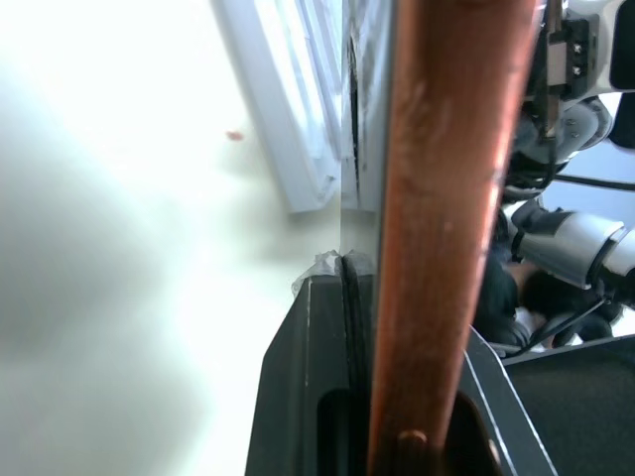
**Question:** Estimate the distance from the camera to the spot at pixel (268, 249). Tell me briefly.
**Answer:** 0.199 m from the camera.

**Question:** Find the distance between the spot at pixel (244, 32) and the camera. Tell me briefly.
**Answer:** The spot at pixel (244, 32) sits about 0.185 m away.

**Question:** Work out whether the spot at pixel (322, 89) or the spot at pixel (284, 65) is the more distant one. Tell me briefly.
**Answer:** The spot at pixel (322, 89) is the more distant one.

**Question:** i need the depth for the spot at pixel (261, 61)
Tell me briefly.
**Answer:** It's roughly 0.192 m from the lens.

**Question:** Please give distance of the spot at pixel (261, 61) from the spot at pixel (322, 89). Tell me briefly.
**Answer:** Looks like 0.067 m.

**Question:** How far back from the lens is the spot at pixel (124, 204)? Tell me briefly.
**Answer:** Around 0.124 m.

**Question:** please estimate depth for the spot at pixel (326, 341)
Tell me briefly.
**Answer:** Looks like 0.064 m.

